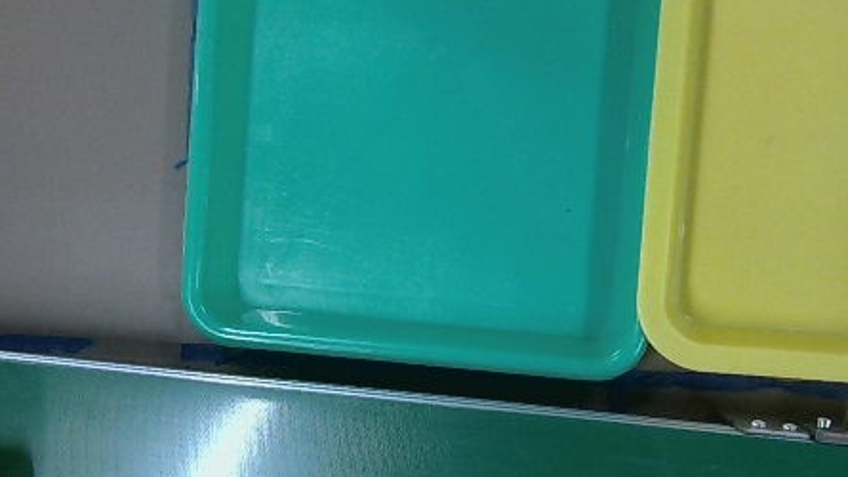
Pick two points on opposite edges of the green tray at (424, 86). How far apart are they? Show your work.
True size ≈ 24.1 cm
Edges: (194, 112), (647, 136)
Size in pixels = √((647 − 194)² + (136 − 112)²) = 454 px
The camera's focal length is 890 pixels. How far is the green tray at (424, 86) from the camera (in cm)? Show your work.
Depth = focal length × true size ÷ size in pixels = 890 × 24.1 ÷ 454 = 47.2 cm
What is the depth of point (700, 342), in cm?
45.9
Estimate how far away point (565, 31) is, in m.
0.476
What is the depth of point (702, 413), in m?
0.490
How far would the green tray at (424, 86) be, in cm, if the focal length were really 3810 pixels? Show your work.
Depth = focal length × true size ÷ size in pixels = 3810 × 24.1 ÷ 454 = 202.2 cm
